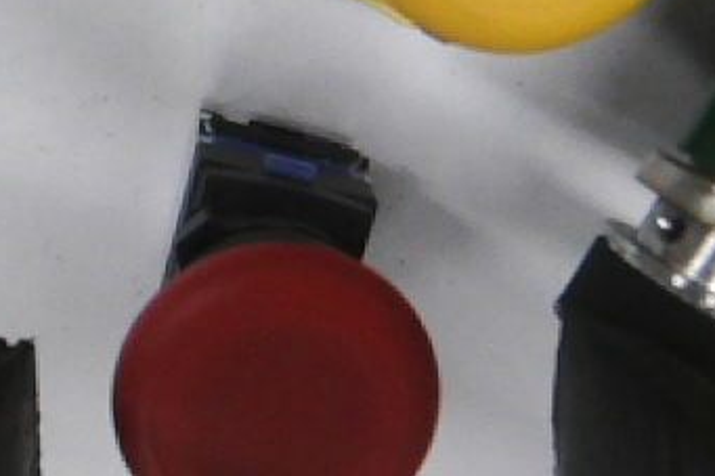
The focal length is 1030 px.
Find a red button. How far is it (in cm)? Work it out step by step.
Location: (279, 386)
Endpoints: (116, 396), (437, 396)
Size in pixels = 437 - 116 = 321 px
Physical size ≈ 3.7 cm
Depth = focal length · physical size / size in pixels = 1030 · 3.7 / 321 = 11.9 cm
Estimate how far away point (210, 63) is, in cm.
18.4
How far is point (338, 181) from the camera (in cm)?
16.2
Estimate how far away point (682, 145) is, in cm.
13.2
